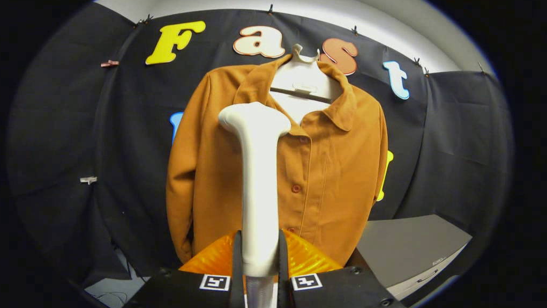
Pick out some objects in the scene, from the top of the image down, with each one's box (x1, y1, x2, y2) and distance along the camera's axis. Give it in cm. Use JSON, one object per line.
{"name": "white garment hanger", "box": [270, 43, 333, 104], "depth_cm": 30.7}
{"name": "brown button-up shirt", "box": [166, 54, 387, 266], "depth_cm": 30.5}

